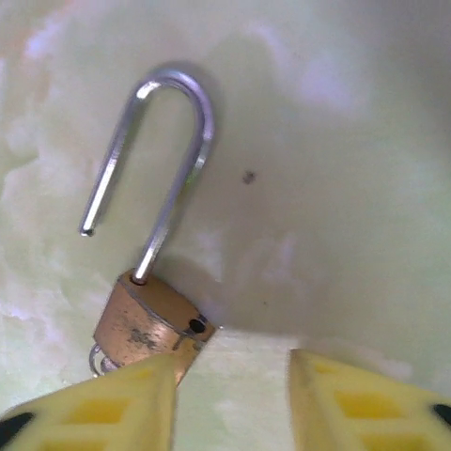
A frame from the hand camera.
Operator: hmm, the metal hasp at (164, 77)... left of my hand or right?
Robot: left
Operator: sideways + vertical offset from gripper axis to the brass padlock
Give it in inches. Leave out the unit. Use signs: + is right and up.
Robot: -0.9, 0.4
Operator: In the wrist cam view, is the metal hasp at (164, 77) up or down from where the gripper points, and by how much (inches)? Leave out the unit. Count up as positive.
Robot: 2.7
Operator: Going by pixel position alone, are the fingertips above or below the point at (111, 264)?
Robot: below
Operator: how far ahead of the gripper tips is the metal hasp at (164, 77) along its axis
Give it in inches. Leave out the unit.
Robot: 1.0
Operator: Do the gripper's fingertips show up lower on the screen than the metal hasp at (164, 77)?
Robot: yes
